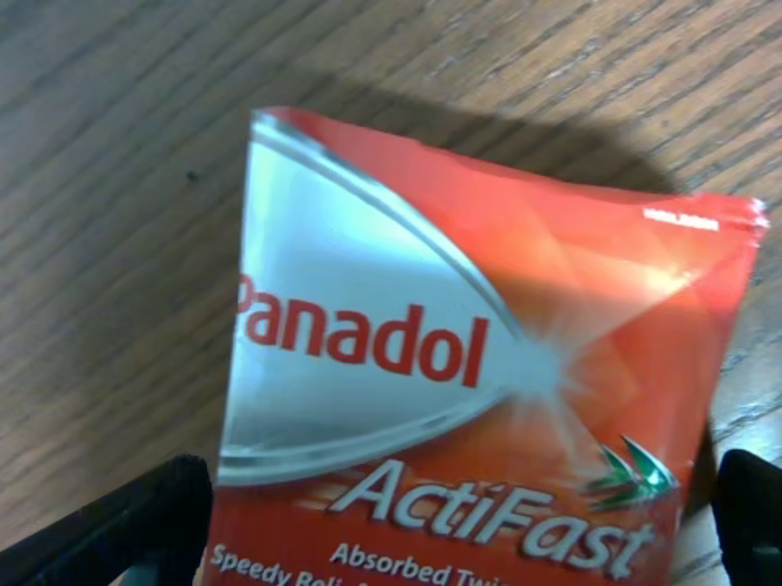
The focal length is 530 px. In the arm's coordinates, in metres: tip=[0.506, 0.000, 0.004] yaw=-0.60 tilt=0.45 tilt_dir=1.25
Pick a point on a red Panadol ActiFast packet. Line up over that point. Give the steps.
Red Panadol ActiFast packet: pixel (487, 306)
Spot straight below the gripper: (444, 480)
Gap right in the image ~ 0.009 m
Gap up in the image ~ 0.033 m
Image right, in the arm's axes = (cos(yaw), sin(yaw)) = (cos(-0.60), sin(-0.60)) = (0.825, -0.565)
Image up, in the arm's axes = (-sin(yaw), cos(yaw)) = (0.565, 0.825)
Move = gap right * image right + gap up * image up = 0.009 * (0.825, -0.565) + 0.033 * (0.565, 0.825) = (0.026, 0.022) m
Goal = tip + move = (0.506, 0.000) + (0.026, 0.022) = (0.532, 0.022) m
Length of the move = sqrt(0.026**2 + 0.022**2) = 0.034 m
Lined up to begin with (within 0.02 m)? 0.034 >= 0.02, so no
